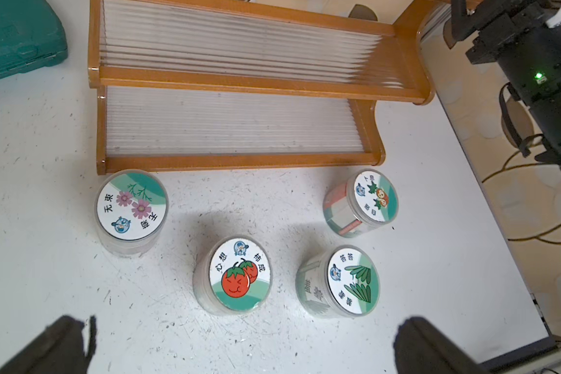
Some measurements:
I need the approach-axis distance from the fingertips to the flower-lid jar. 24.0cm.
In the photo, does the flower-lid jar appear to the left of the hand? Yes.
